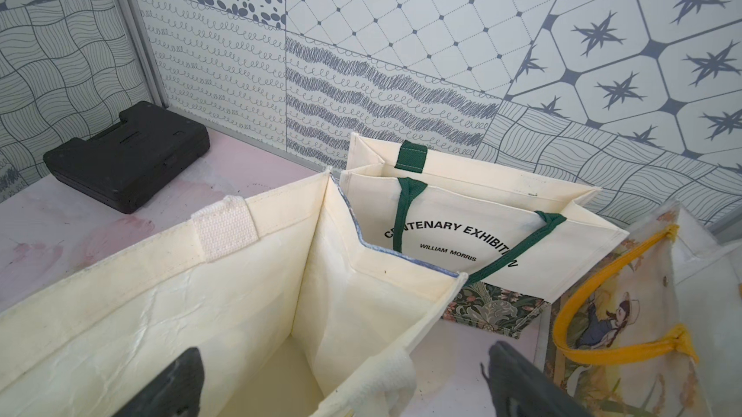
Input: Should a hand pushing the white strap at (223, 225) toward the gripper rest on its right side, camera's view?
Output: No
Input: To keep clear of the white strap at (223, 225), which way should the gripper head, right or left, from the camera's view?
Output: Right
